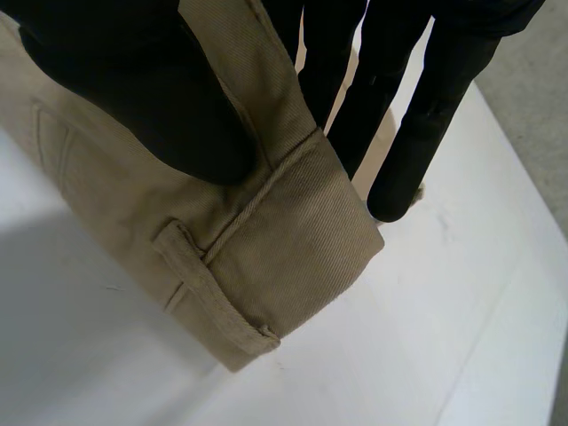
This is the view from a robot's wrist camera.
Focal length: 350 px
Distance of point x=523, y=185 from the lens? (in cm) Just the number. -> 61
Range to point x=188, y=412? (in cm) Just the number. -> 17
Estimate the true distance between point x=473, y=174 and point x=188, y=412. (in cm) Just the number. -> 47
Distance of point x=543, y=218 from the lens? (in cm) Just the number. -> 61
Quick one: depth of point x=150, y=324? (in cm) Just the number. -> 18
